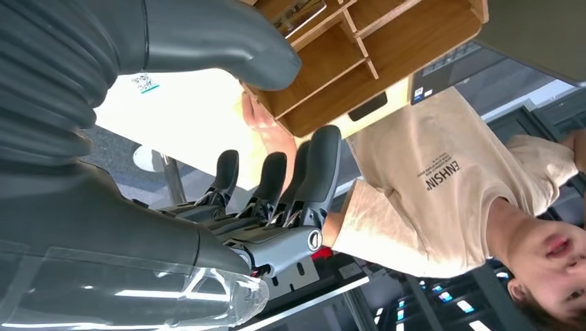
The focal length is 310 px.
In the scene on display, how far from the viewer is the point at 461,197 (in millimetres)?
537

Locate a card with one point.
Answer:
(299, 14)
